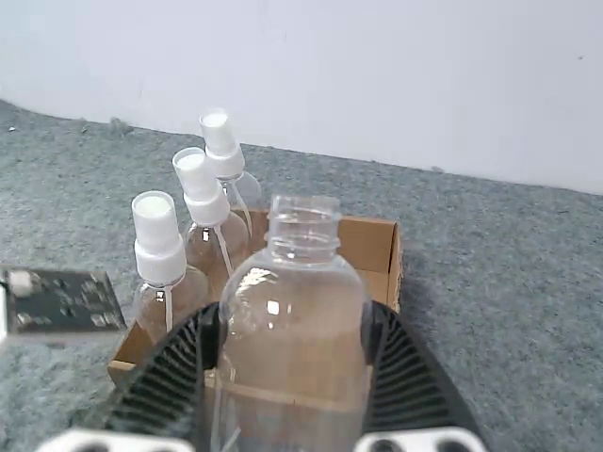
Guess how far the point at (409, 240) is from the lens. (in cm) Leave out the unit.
38.9
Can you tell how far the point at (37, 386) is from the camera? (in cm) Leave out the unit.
28.3
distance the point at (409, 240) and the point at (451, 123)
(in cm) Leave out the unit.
14.2
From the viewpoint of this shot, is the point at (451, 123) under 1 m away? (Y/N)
Y
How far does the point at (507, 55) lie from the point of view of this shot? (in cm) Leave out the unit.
38.7
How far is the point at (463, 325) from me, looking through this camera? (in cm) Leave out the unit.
31.6
